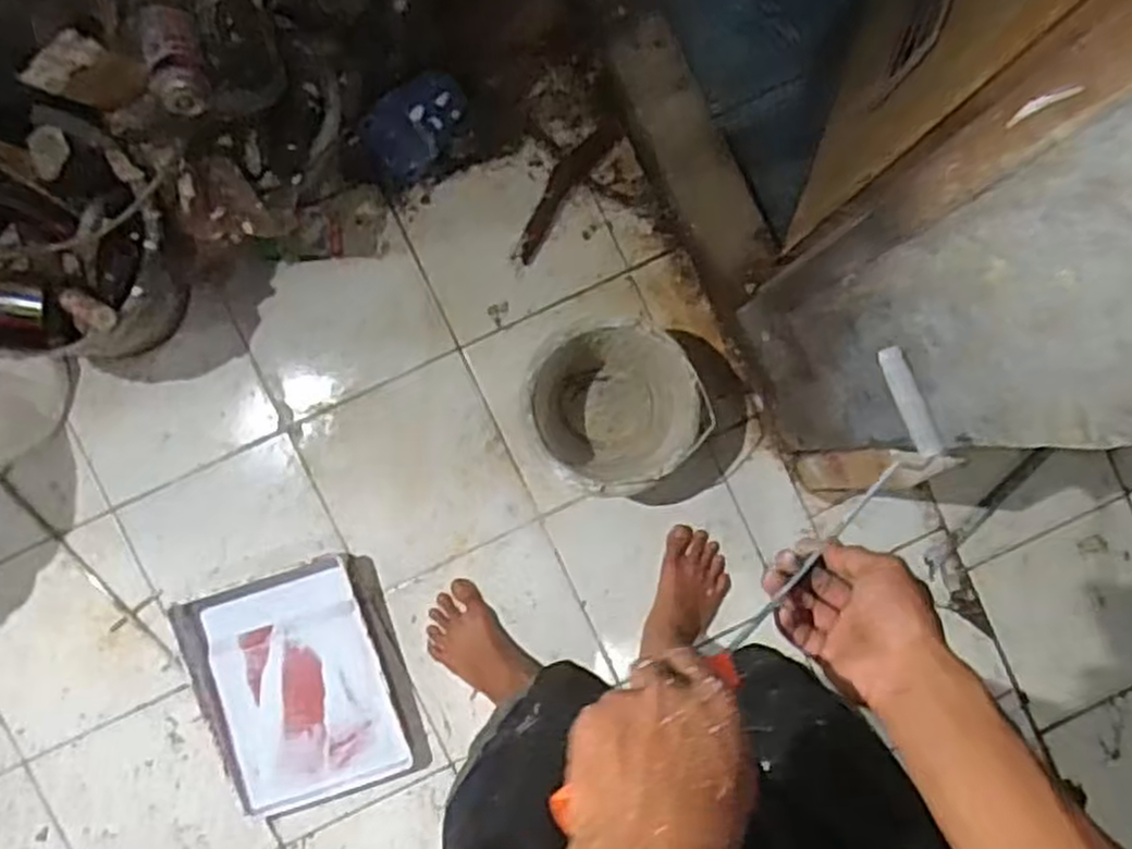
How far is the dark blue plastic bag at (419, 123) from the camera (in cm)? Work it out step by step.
Edges: (367, 157), (466, 97)
True size ≈ 17.3 cm
Size in the image = √((466 − 367)² + (157 − 97)²) = 116 px
Focal length ≈ 840 px
Distance = focal length × true size ÷ size in the image = 840 × 17.3 ÷ 116 = 125.3 cm
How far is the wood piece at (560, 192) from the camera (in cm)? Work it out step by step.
Edges: (613, 119), (513, 256)
True size ≈ 26.9 cm
Size in the image = √((613 − 513)² + (256 − 119)²) = 170 px
Distance = focal length × true size ÷ size in the image = 840 × 26.9 ÷ 170 = 132.9 cm
